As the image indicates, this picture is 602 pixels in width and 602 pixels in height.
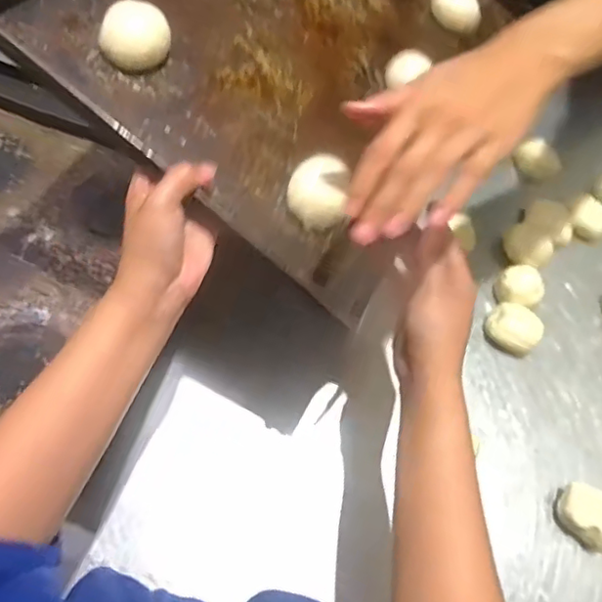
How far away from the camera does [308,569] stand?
625 mm

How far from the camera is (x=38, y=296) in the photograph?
0.634 m

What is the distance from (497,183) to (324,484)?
473mm

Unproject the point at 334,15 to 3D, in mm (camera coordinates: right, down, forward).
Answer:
(36, -310, 591)

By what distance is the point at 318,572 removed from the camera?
623mm

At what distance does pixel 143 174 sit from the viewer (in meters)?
0.434

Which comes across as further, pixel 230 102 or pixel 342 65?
pixel 342 65

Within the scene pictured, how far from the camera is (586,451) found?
71.5 centimetres

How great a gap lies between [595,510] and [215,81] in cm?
56.8

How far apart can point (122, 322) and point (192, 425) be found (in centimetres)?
28.0

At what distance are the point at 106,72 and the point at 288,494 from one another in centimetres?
46.0

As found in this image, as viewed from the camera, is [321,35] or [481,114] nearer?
[481,114]

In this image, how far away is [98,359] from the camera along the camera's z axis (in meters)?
0.400

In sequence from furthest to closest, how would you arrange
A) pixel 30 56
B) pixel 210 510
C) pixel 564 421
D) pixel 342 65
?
pixel 564 421 → pixel 210 510 → pixel 342 65 → pixel 30 56

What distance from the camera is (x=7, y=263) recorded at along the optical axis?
25.07 inches

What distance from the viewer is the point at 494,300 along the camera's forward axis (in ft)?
2.470

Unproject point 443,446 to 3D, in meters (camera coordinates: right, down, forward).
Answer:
(0.103, 0.102, 0.457)

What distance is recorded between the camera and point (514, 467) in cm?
67.9

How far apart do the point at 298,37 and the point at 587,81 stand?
0.751m

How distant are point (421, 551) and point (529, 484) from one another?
28.0 centimetres

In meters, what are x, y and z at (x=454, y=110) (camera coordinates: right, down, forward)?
(0.101, -0.128, 0.376)

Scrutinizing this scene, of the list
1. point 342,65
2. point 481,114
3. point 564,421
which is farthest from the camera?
point 564,421

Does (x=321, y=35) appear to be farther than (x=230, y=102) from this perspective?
Yes
